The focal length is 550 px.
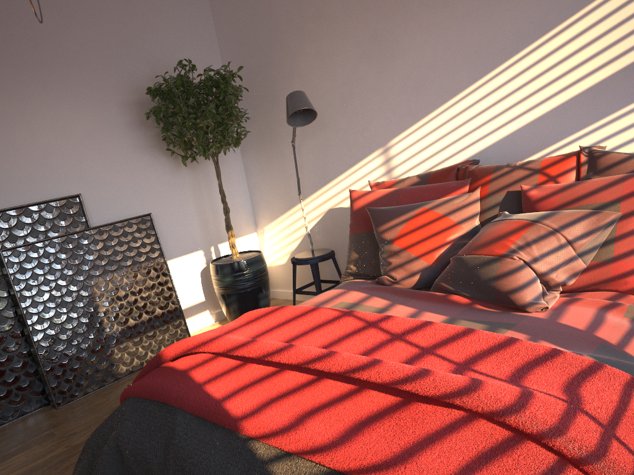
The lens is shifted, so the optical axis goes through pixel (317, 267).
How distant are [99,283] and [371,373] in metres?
2.60

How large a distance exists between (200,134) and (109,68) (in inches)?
32.3

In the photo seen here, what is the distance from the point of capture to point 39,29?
351 cm

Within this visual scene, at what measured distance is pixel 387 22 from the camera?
344cm

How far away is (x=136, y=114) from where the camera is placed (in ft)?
13.2

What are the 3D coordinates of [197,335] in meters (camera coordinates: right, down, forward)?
(-0.49, 0.28, 2.26)

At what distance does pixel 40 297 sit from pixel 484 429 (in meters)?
2.92

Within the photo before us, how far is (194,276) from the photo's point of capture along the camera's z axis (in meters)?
4.40

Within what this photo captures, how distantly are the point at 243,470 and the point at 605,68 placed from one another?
2.54 m

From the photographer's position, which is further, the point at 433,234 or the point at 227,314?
the point at 227,314

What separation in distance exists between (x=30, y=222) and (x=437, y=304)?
2.56 m

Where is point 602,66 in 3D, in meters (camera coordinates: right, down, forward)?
(1.42, -1.00, 2.73)

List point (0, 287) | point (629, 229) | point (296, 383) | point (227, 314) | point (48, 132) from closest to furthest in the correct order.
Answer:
point (296, 383) → point (629, 229) → point (0, 287) → point (48, 132) → point (227, 314)

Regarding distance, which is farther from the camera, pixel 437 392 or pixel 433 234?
pixel 433 234

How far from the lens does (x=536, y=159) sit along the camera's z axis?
3.07 m

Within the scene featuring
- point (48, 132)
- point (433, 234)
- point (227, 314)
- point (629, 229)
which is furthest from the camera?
point (227, 314)

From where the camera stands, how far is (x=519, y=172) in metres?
2.85

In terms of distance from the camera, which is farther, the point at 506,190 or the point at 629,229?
the point at 506,190

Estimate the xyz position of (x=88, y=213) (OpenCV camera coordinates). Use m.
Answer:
(-1.57, -0.38, 3.77)

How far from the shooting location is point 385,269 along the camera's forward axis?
2.81 m

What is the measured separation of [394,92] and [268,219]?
1.65 meters

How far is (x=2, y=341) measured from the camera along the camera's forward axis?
3.28 metres

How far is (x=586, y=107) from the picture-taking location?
283 centimetres
